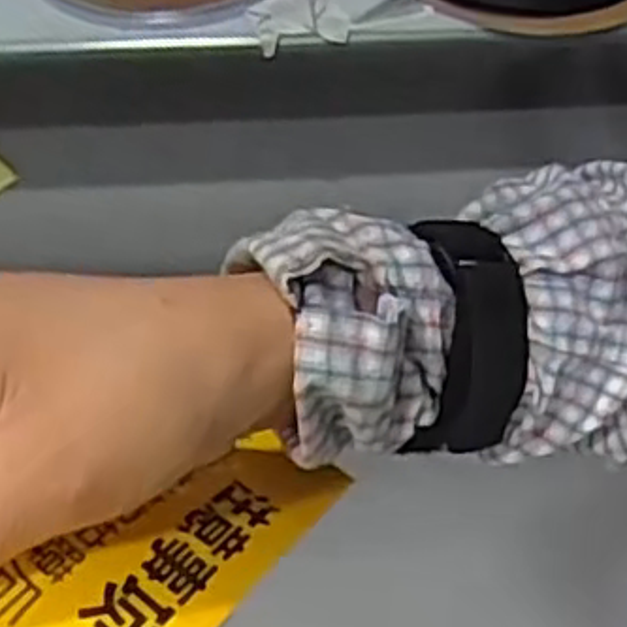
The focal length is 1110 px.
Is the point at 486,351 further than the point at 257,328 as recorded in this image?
Yes

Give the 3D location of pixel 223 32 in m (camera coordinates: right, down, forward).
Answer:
(-0.121, -0.382, 1.516)

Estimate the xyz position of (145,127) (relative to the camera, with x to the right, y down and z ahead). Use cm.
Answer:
(-27.1, -30.7, 185.7)

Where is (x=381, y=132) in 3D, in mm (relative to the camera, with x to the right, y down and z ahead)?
(115, -307, 1868)

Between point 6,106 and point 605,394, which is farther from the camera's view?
point 6,106

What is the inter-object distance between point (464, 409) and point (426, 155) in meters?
1.661

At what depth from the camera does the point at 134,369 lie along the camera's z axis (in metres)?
0.238

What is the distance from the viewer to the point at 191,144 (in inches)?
74.55

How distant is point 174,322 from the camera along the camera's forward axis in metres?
0.249

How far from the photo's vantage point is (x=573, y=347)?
1.027 feet

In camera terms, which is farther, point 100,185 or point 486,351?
point 100,185

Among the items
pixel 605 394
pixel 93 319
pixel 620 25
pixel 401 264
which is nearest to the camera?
pixel 93 319

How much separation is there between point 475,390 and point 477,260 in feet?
0.118

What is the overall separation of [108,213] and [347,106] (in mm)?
429

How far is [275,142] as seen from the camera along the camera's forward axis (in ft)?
6.203

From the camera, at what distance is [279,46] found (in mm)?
1520

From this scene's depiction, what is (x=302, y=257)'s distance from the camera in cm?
26.6

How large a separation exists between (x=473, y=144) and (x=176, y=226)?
527 mm

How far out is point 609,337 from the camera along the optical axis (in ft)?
1.065

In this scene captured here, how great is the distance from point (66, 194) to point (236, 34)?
478 millimetres

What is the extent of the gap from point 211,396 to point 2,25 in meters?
1.384

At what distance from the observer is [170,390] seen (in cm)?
24.3

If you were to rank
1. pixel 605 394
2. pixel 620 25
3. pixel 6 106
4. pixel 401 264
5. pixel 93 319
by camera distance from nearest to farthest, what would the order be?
pixel 93 319 → pixel 401 264 → pixel 605 394 → pixel 620 25 → pixel 6 106
